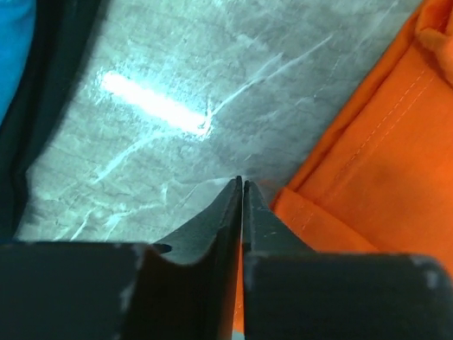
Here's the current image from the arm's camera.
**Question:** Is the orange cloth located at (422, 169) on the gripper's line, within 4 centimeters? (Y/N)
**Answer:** N

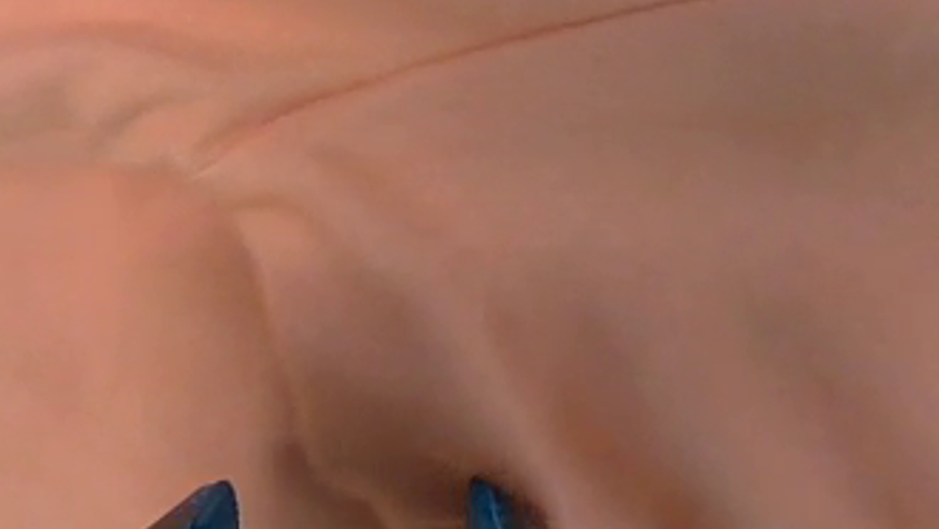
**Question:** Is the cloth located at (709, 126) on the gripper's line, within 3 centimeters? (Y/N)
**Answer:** N

